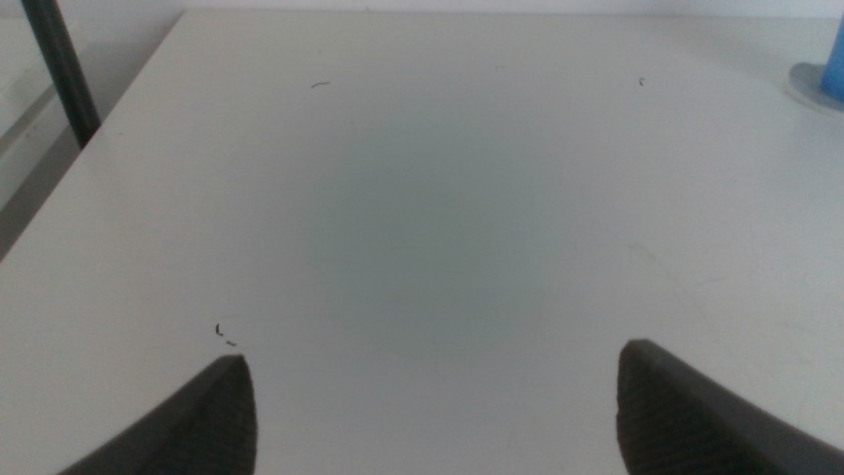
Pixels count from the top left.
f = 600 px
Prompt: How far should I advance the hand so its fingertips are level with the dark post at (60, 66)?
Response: Roughly 302 mm.

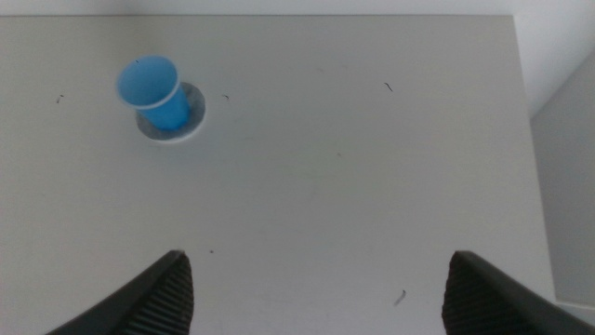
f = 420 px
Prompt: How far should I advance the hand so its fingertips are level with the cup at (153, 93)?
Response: Roughly 380 mm.

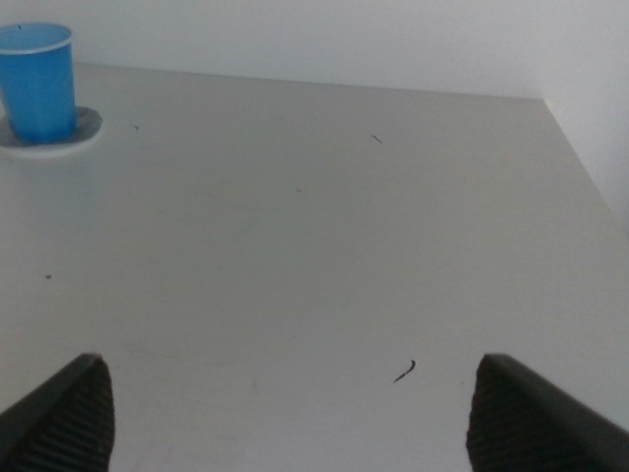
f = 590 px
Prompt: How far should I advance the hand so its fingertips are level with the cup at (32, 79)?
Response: Roughly 360 mm.

